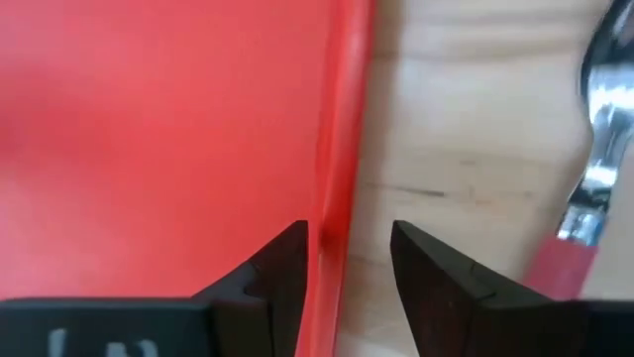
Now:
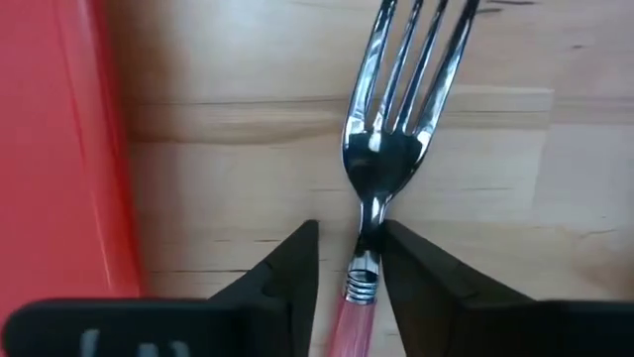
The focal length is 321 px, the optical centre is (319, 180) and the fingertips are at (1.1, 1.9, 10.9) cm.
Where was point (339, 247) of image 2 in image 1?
[554, 182]
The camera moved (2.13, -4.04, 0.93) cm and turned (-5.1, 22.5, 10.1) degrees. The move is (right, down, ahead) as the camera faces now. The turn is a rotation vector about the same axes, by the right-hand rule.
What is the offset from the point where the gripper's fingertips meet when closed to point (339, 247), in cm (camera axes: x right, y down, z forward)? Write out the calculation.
In image 1: (554, 182)
Lens distortion: small
Without the rotation = (554, 182) rotated by (5.1, -22.5, -10.1) degrees = (394, 131)
Shift in y = 131 − 247 = -116 px
Pixels from centre = 131 − 180 = -49 px
Depth = (focal length × move down − pixels from centre × move ahead) / shift = (321 × (-4.04) − (-49) × 0.93) / (-116) = (-1296.84 − (-45.57)) / (-116) = -1251.27 / (-116) = 10.8 cm
Right of the camera = (x − centre x) × depth / focal length = (339 − 319) × 10.8 / 321 = 0.7 cm
Down from the camera = (y − centre y) × depth / focal length = (247 − 180) × 10.8 / 321 = 2.3 cm
From the fingertips = (right, down, depth) − fingertips = (0.7, 2.3, 10.8) − (1.1, 1.9, 10.9) = (-0.4, 0.4, -0.1) cm
Between the fingers? yes
